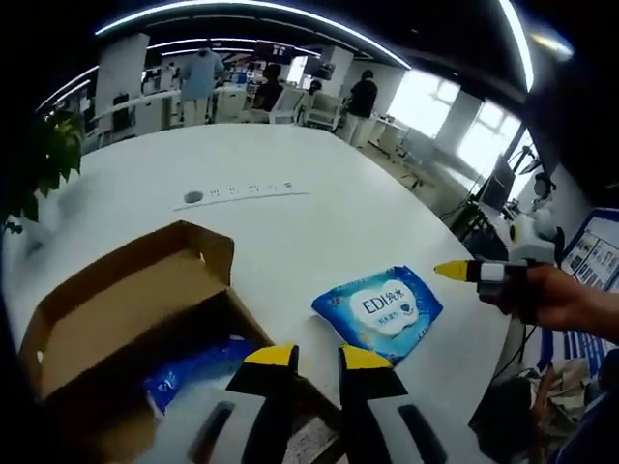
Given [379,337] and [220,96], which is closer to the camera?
[379,337]

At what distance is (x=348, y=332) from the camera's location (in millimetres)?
208

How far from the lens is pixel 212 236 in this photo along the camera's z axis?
17.0cm

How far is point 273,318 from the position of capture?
9.27 inches

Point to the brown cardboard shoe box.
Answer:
(127, 301)

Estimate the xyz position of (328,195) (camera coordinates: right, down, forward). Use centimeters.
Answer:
(2.2, -13.2, 46.7)

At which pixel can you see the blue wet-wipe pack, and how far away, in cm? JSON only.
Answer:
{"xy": [379, 308], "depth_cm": 23.7}

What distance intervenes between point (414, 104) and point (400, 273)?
4.672m

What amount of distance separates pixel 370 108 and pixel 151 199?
127.81 inches

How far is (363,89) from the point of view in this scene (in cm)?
225.2

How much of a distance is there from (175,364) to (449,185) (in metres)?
2.150

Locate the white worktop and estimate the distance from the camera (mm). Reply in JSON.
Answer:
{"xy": [291, 222], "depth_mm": 363}

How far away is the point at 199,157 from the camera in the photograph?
17.44 inches

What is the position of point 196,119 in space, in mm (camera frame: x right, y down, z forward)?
(-1484, -1613, 1753)

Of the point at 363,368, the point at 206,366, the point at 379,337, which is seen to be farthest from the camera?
the point at 379,337

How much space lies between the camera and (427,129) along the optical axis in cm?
317.7

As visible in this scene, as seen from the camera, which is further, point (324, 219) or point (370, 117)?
point (370, 117)

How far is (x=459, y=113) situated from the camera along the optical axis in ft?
8.287

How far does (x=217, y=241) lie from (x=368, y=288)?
189mm

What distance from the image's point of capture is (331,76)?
2.368 m
